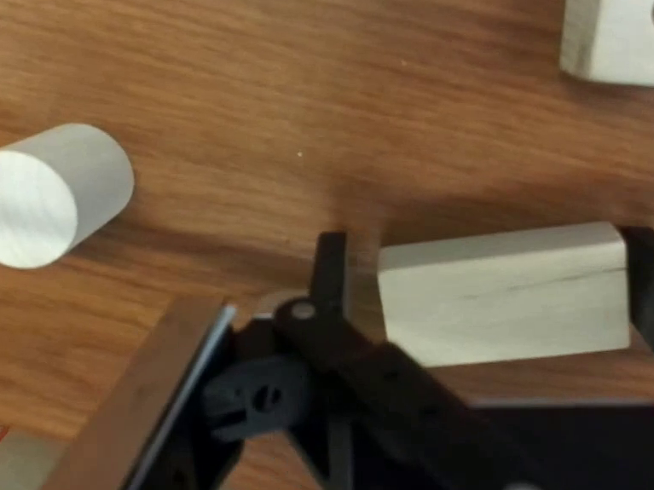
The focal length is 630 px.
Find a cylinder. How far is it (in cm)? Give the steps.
Position in the image: (44, 188)
Edges: (24, 139), (66, 252)
Apparent span = sqrt((66 - 24)**2 + (252 - 139)**2) = 121 px
Actual span ~ 2.8 cm
Depth = focal length * actual span / apparent span = 630 * 2.8 / 121 = 14.6 cm
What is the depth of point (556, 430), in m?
0.088
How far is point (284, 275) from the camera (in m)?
0.180
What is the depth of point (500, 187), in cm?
16.7
